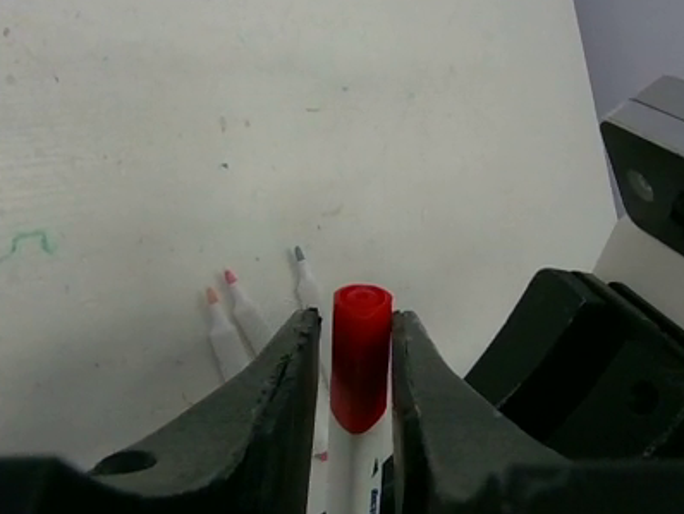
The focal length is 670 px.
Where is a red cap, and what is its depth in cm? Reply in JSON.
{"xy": [361, 306], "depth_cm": 13.6}
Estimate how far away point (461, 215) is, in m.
0.472
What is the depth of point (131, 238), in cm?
28.4
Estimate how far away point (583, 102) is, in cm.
66.2
